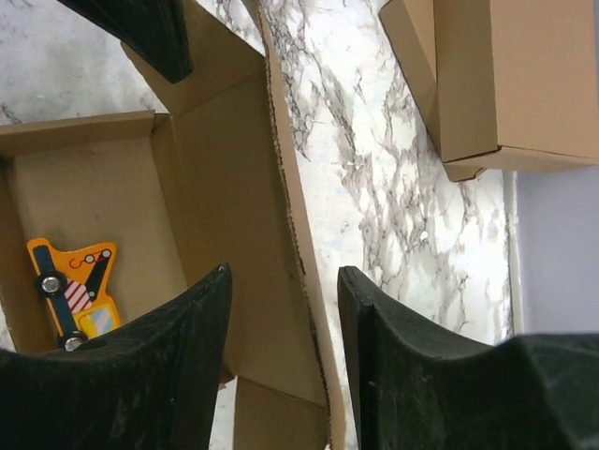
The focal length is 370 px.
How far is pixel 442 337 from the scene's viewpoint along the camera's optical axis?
0.08 meters

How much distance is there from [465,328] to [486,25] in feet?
1.03

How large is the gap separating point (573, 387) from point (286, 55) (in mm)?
341

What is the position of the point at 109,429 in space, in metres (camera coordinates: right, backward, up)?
(-0.030, -0.058, -0.032)

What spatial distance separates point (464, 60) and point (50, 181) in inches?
13.99

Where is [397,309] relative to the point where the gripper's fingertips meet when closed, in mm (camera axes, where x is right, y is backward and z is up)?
(32, 53, -3)

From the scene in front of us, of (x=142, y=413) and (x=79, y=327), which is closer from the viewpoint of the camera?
(x=142, y=413)

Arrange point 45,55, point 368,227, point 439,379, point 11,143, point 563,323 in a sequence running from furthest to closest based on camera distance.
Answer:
point 563,323, point 368,227, point 45,55, point 11,143, point 439,379

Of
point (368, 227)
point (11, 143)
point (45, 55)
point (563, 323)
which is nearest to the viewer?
point (11, 143)

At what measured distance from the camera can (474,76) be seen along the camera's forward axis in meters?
0.33

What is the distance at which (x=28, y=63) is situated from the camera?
239 millimetres

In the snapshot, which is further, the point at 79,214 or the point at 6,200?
the point at 79,214

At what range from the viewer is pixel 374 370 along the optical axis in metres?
0.08

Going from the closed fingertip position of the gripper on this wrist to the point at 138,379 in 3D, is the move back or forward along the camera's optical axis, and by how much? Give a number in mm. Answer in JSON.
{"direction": "back", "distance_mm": 88}

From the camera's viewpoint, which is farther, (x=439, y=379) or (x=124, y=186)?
(x=124, y=186)

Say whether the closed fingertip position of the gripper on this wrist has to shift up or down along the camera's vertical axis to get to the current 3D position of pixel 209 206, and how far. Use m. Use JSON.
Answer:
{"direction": "up", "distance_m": 0.029}

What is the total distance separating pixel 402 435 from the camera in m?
0.07

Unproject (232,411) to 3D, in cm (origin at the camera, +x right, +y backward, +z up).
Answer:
(-5.5, -29.4, -14.8)

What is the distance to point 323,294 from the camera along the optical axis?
336 mm

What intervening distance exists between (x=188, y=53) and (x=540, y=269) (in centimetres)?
48.6

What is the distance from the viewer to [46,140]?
22.4 cm

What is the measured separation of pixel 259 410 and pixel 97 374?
188 mm

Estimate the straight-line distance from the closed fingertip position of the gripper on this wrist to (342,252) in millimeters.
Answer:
204

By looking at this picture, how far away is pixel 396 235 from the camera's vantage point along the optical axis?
38.0 cm

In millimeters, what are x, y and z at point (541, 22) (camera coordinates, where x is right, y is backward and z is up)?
(232, -351, 196)

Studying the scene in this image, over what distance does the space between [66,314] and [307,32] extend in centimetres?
29.9

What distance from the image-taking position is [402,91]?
0.39m
